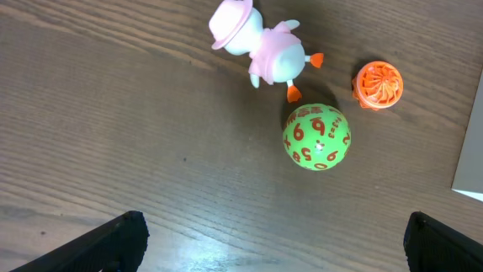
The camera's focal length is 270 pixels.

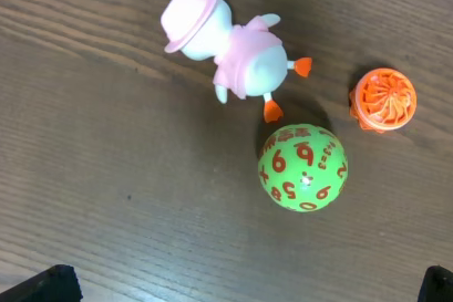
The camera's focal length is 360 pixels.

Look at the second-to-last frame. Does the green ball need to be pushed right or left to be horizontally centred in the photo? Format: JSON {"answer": "left"}
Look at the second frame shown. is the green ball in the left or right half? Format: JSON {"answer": "right"}
